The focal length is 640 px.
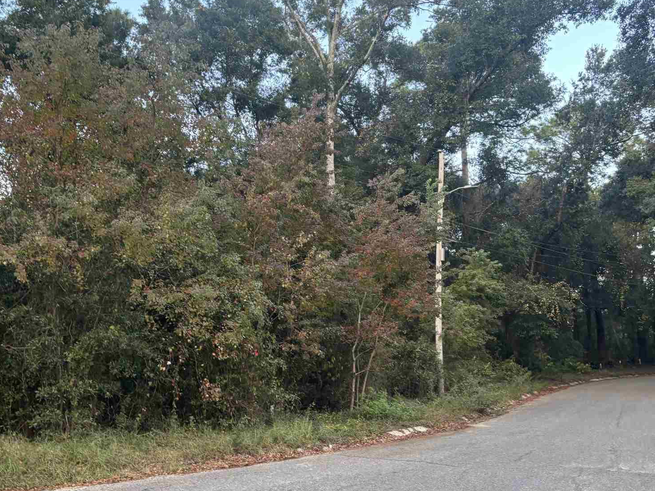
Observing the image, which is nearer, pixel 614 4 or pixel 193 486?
pixel 193 486

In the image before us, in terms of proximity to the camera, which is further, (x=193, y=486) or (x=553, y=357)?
(x=553, y=357)

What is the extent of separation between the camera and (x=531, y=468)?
29.6 ft

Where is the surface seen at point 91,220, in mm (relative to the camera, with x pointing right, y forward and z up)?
(-3828, 10210, 409)

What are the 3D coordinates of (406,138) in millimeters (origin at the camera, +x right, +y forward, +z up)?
(3567, 29085, 4860)

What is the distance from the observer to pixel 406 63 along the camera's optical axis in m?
31.0

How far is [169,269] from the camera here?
37.4 feet

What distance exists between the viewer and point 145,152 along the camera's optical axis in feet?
42.0

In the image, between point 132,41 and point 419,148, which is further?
point 419,148

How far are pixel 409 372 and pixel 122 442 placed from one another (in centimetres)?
1108

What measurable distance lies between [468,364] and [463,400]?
557 centimetres

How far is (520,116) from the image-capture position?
31935mm

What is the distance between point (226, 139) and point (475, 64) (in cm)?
1775

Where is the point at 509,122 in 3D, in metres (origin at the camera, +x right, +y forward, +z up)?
(9.00, 31.96, 6.10)

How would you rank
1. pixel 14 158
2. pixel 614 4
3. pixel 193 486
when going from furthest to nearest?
pixel 614 4, pixel 14 158, pixel 193 486

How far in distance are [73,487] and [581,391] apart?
23921mm

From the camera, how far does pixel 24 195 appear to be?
35.8ft

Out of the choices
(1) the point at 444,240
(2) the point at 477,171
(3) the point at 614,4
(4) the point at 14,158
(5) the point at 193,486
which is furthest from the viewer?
(2) the point at 477,171

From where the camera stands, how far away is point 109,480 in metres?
7.68

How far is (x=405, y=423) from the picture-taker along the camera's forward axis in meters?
14.1

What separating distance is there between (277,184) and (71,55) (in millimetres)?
4854

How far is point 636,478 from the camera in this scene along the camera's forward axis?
8.51 m

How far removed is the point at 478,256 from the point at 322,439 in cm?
1533
